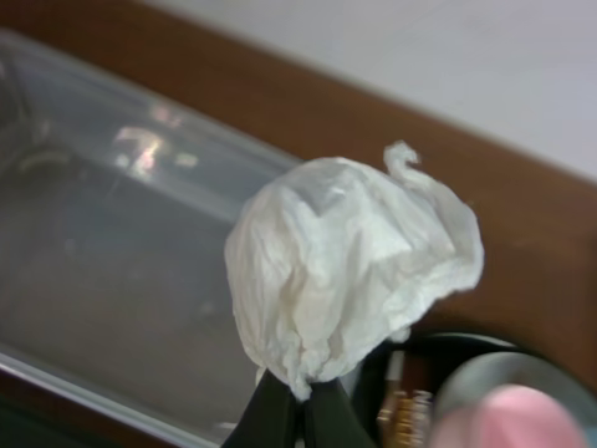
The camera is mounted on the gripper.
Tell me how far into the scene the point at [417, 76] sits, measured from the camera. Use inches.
The camera is 19 inches from the point at [417, 76].
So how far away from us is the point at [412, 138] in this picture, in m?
Around 0.48 meters.
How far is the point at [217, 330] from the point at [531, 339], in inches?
Close to 12 inches.
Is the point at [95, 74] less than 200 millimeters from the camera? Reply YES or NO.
NO.
